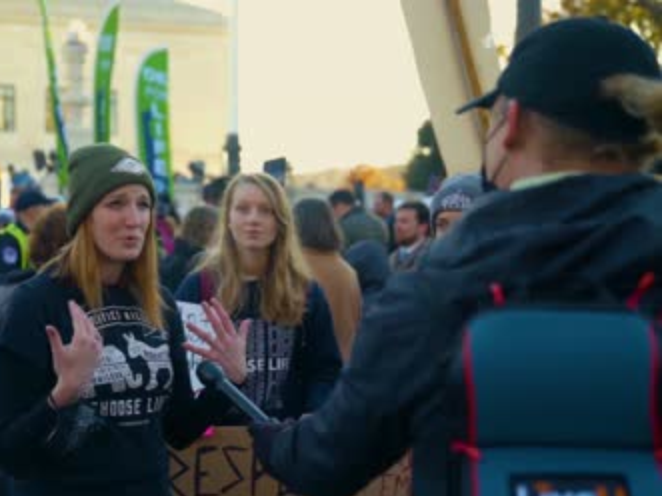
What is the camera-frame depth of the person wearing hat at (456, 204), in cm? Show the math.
Edge pixels: (430, 224), (481, 176)
True size parallel to the image plane ≈ 28.8 cm
Size in the image = sqrt((481 - 430)^2 + (224 - 176)^2) = 70 px
Focal length ≈ 1250 px
Distance from the camera = focal length * true size / size in the image = 1250 * 28.8 / 70 = 514.3 cm
